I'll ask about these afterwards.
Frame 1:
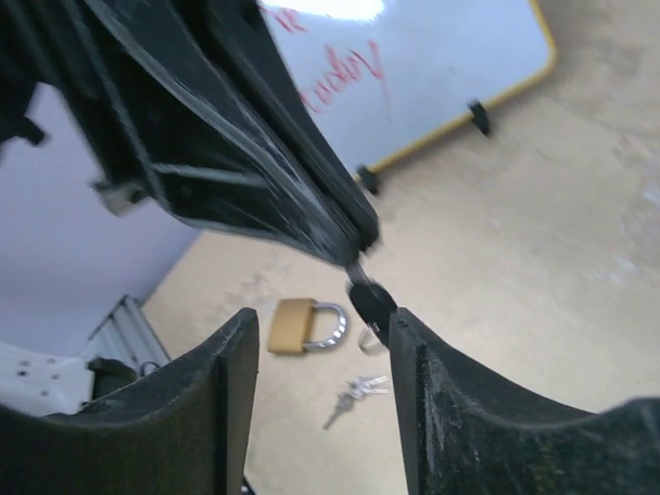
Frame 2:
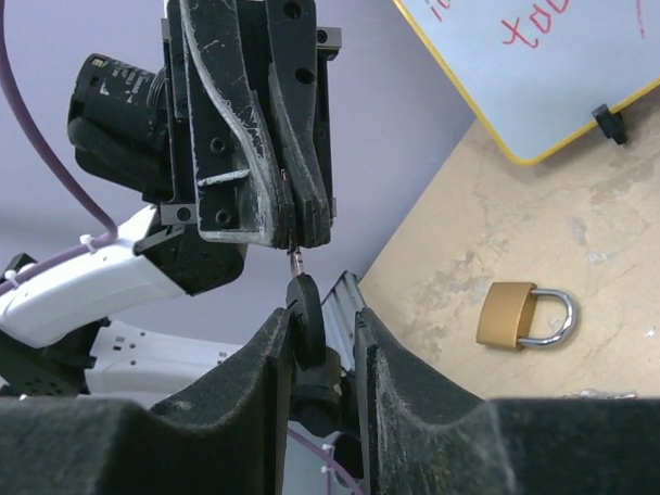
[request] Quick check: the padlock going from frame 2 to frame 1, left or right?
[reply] left
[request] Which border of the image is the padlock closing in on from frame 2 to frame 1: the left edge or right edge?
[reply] left edge
